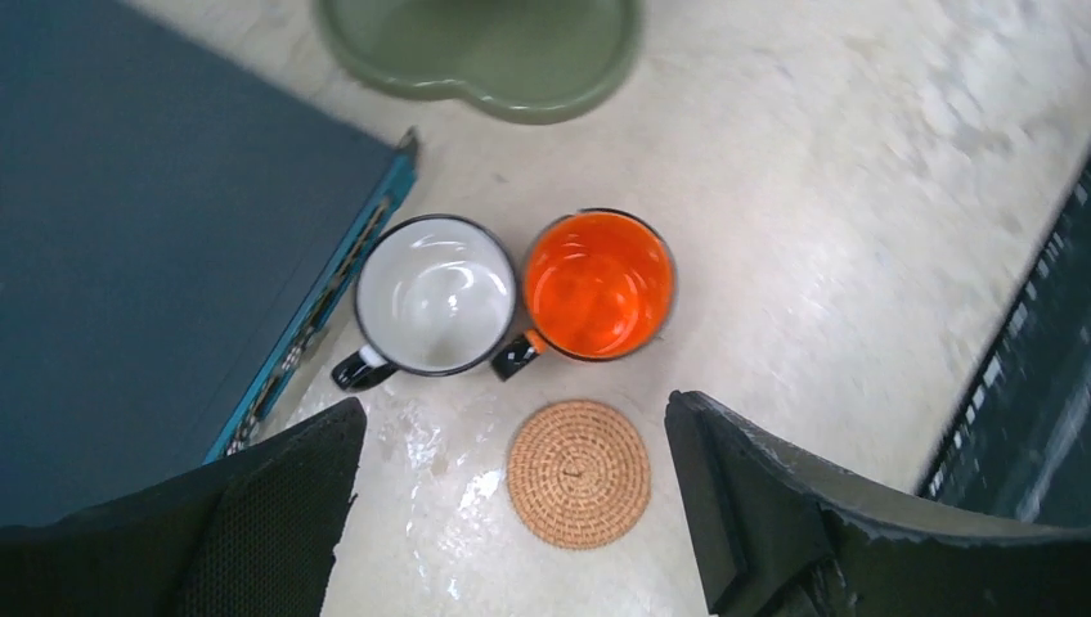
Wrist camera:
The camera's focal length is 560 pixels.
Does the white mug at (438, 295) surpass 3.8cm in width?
Yes

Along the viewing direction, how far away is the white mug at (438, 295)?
0.309m

